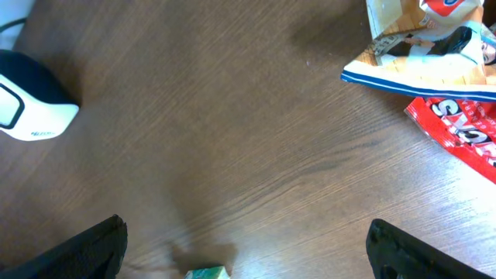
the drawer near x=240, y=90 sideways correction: Drawer not visible
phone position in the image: No phone visible
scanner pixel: x=28, y=101
